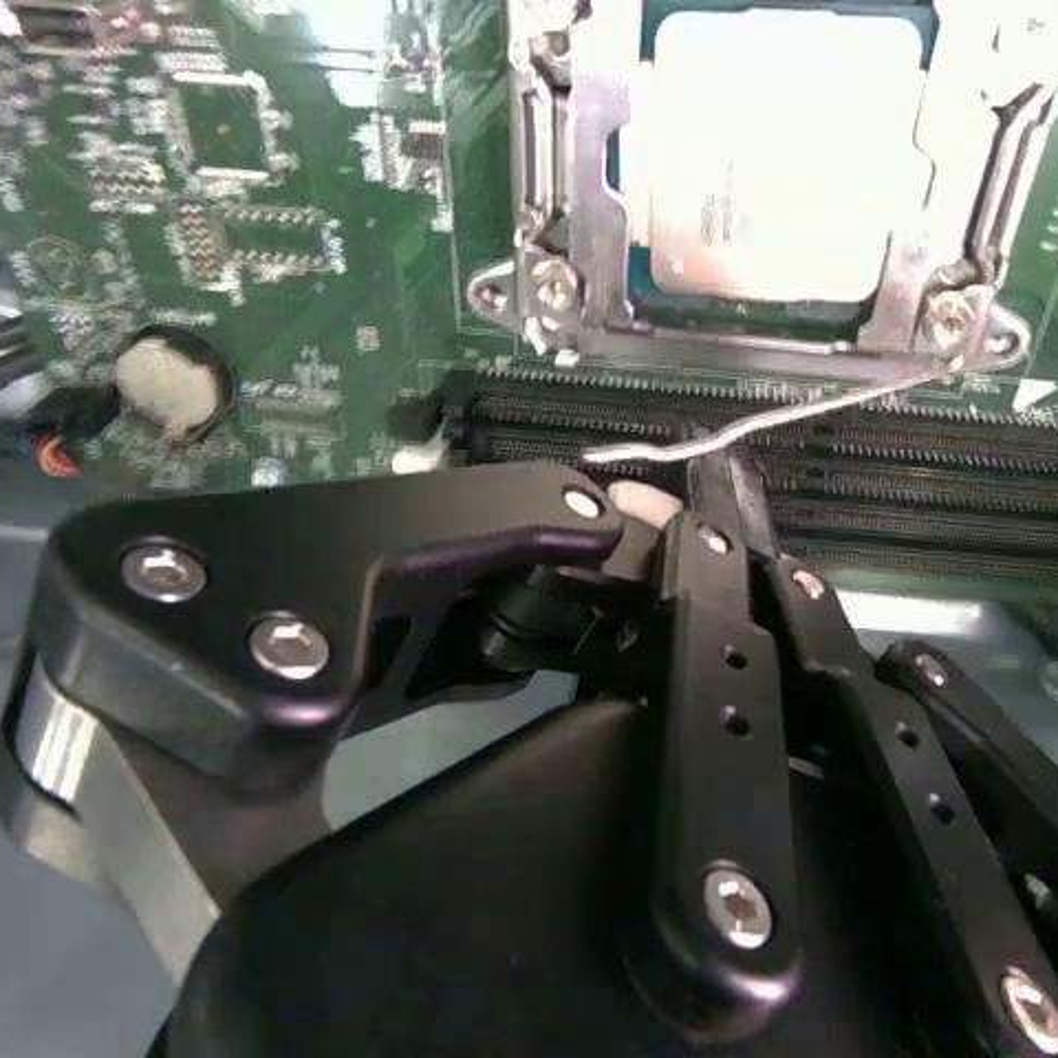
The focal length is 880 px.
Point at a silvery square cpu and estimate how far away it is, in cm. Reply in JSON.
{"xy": [779, 155], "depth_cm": 13.6}
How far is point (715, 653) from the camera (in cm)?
9.1
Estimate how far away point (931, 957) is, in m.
0.069
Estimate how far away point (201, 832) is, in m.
0.064
